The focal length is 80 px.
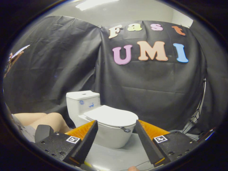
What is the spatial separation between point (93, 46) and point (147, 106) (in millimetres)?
1216

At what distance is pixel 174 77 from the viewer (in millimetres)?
647

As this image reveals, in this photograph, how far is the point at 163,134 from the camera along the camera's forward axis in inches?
2.75

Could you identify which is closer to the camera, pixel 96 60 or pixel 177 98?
pixel 177 98

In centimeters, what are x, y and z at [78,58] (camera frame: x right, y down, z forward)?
(-43.6, -37.0, 81.3)

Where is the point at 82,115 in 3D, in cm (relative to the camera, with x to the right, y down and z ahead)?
(-28.7, 30.5, 58.3)

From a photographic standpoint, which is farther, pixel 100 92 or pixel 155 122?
pixel 100 92

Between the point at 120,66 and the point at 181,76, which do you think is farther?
the point at 120,66

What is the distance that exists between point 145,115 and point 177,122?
477 mm

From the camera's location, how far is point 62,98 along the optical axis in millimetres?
643

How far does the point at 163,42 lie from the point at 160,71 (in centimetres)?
51.0

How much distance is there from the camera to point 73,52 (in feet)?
2.464

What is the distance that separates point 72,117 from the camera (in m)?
0.623

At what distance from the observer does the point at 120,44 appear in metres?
0.962

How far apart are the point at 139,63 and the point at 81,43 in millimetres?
843

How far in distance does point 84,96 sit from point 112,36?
1.180m

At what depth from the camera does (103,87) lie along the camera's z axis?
1017mm

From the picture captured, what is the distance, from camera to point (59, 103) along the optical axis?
613 mm

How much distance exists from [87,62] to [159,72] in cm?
89.1

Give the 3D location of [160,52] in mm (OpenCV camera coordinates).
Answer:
(555, -464, 721)

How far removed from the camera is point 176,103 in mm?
611
